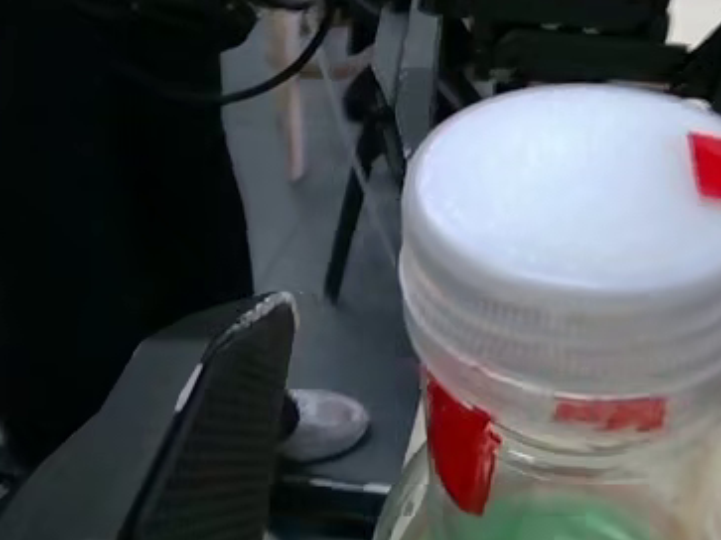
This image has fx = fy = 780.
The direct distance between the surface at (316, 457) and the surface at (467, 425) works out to 45.0 in.
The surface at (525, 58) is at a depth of 8.0 in.
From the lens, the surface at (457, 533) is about 3.7 in away.
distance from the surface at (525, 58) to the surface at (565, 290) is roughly 6.1 in
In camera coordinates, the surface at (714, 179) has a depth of 2.8 in.
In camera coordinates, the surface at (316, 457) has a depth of 46.6 in.
